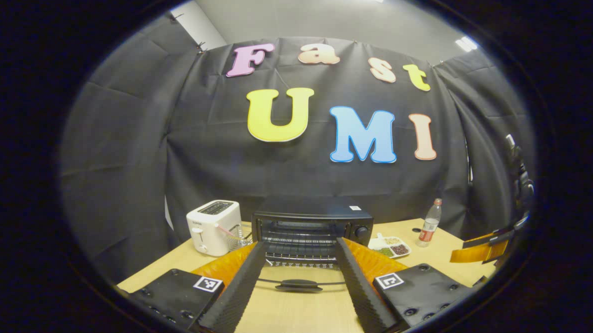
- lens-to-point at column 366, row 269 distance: 8 centimeters
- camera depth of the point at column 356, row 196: 79 centimeters
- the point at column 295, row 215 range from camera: 45 centimeters
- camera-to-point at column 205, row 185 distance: 79 centimeters
